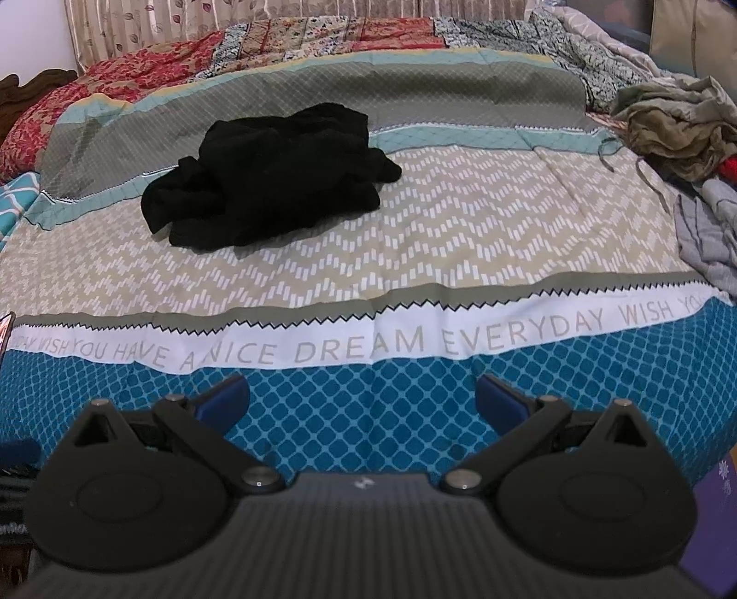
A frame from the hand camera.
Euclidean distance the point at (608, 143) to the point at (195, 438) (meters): 0.655
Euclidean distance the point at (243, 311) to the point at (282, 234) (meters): 0.112
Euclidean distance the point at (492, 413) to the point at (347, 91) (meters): 0.636
